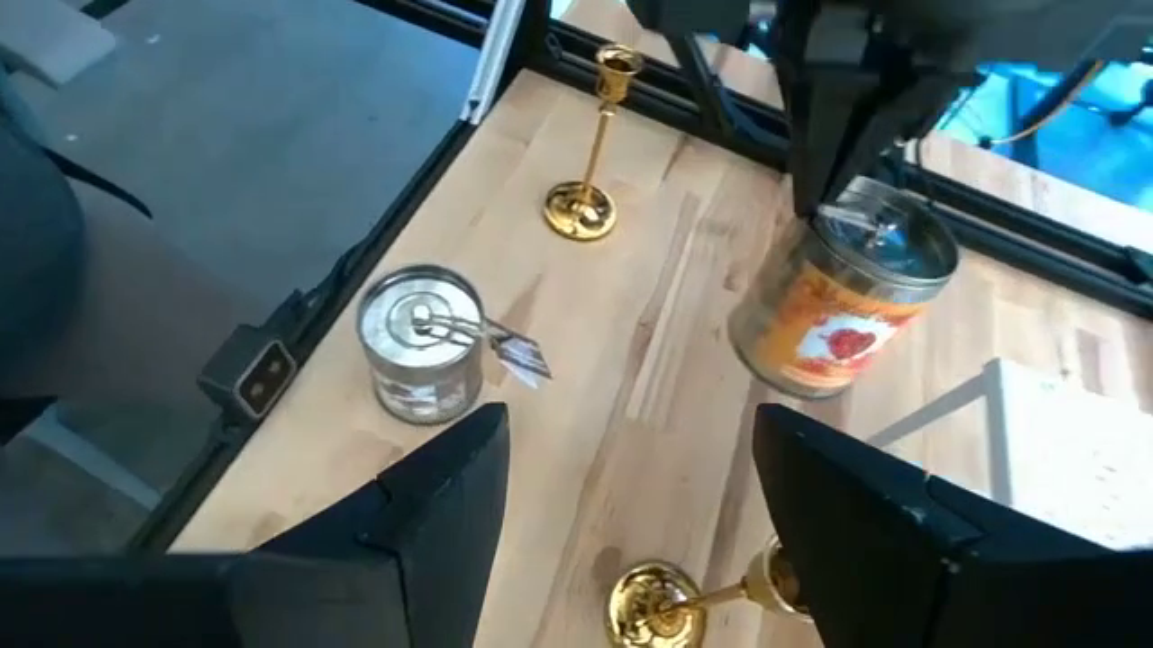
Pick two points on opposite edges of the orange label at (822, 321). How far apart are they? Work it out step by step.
Actual size ≈ 5.2 cm
Endpoints: (783, 299), (875, 353)
Size in the image = sqrt((875 - 783)^2 + (353 - 299)^2) = 107 px
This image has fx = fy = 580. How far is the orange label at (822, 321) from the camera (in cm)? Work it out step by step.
Depth = focal length * actual size / size in the image = 580 * 5.2 / 107 = 28.2 cm
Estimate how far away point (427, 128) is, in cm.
170.1
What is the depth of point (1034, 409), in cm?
32.1
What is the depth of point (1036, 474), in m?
0.300
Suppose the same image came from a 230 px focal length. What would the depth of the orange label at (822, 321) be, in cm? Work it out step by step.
Depth = focal length * actual size / size in the image = 230 * 5.2 / 107 = 11.2 cm
